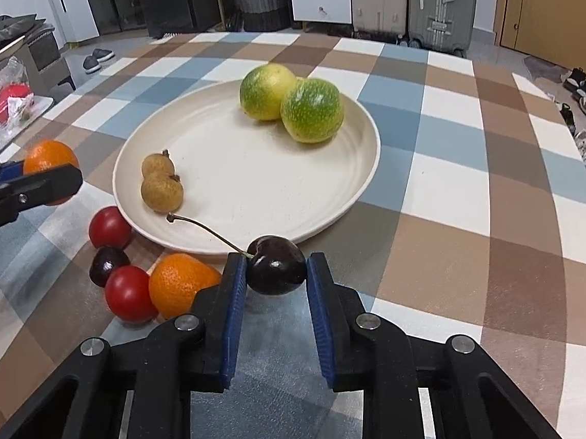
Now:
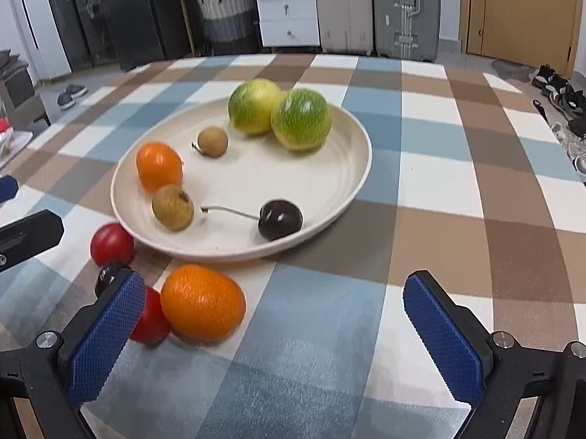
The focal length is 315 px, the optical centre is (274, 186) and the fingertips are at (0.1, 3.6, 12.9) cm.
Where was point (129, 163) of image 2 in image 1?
[136, 141]
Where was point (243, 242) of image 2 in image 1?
[235, 235]
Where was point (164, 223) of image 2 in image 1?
[154, 207]
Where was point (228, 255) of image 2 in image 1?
[217, 253]
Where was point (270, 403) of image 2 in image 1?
[240, 402]
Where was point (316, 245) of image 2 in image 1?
[310, 247]
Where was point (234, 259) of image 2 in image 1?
[223, 256]
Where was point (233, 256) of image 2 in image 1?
[221, 254]
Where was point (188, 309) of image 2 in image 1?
[173, 293]
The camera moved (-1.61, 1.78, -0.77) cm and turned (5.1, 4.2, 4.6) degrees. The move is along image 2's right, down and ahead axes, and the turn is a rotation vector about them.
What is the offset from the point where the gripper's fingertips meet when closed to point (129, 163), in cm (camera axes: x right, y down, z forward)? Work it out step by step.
Match in image 1: (136, 141)
Lens distortion: small
Without the rotation = (136, 141) rotated by (-5.1, -4.2, -4.6) degrees = (106, 181)
Shift in x = 106 - 129 = -23 px
Pixels from centre = 106 - 274 = -168 px
Depth = (focal length * move right - pixels from centre * move ahead) / shift = (315 * (-1.61) - (-168) * (-0.77)) / (-23) = (-507.15 - 129.36) / (-23) = -636.51 / (-23) = 27.7 cm
Right of the camera ~ -13.9 cm
Down from the camera ~ -2.2 cm
Offset = (right, down, depth) - fingertips = (-13.9, -2.2, 27.7) - (0.1, 3.6, 12.9) = (-14.0, -5.8, 14.8) cm
Between the fingers? no
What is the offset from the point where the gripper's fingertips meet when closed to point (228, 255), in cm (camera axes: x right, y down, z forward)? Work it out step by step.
Match in image 1: (217, 253)
Lens distortion: small
Without the rotation = (217, 253) rotated by (-5.1, -4.2, -4.6) degrees = (198, 290)
Shift in y = 290 - 255 = 35 px
Pixels from centre = 290 - 186 = 104 px
Depth = (focal length * move down - pixels from centre * move ahead) / shift = (315 * 1.78 - 104 * (-0.77)) / 35 = (560.7 - (-80.08)) / 35 = 640.78 / 35 = 18.3 cm
Right of the camera ~ -2.8 cm
Down from the camera ~ 4.1 cm
Offset = (right, down, depth) - fingertips = (-2.8, 4.1, 18.3) - (0.1, 3.6, 12.9) = (-2.9, 0.5, 5.4) cm
Between the fingers? no
